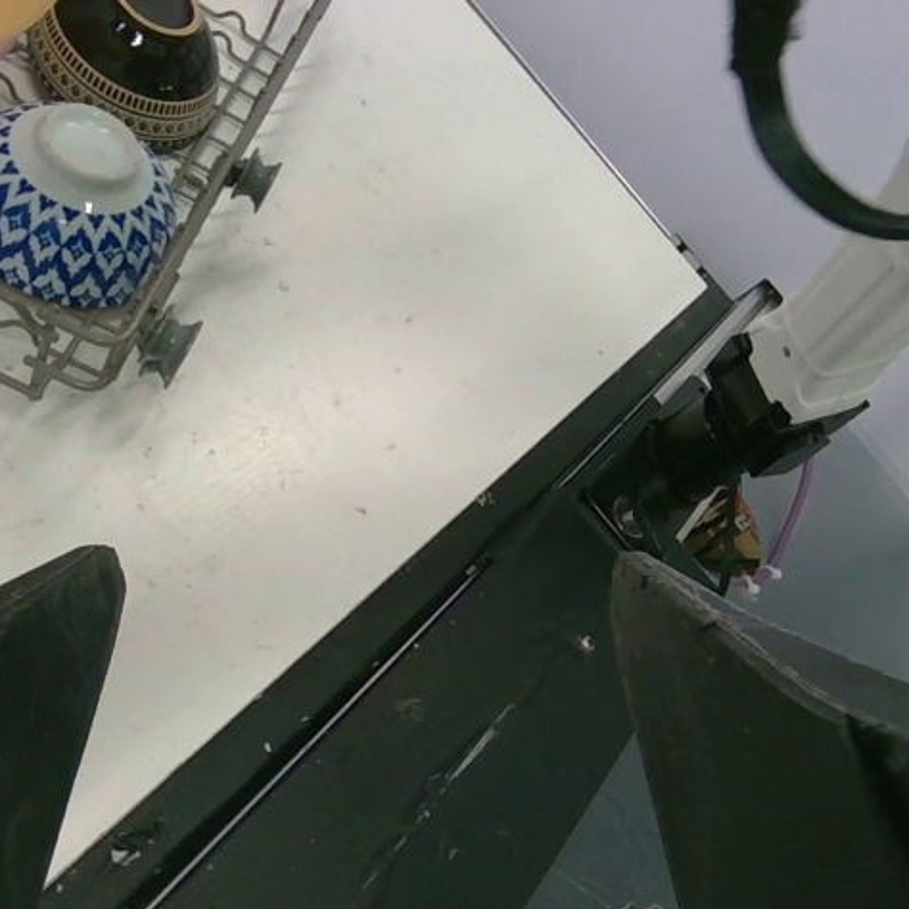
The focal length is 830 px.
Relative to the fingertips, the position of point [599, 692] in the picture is lower.
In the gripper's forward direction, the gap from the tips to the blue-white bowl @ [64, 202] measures 265mm.
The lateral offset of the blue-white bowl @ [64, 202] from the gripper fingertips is 155mm left.
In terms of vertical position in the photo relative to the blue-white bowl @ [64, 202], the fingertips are further down.
